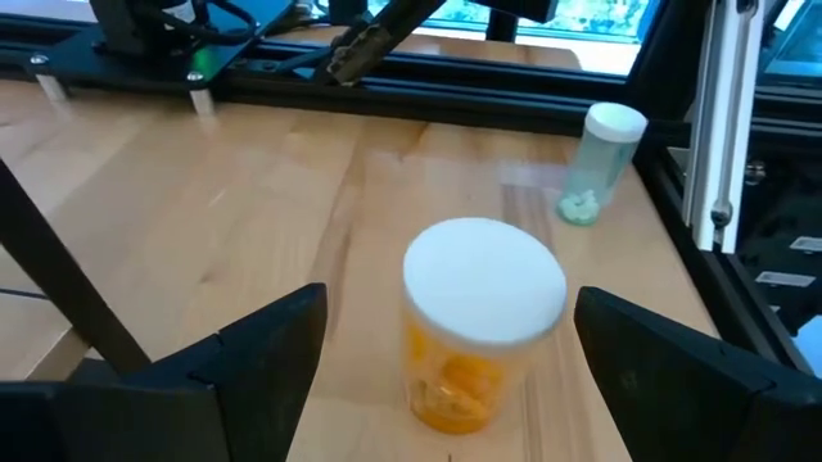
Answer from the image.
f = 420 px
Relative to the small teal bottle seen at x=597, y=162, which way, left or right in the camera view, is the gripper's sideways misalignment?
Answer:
Left.
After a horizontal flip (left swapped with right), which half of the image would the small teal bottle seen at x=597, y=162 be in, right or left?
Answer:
Left.
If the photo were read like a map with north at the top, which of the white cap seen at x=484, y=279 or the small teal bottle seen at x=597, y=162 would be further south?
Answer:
The white cap.
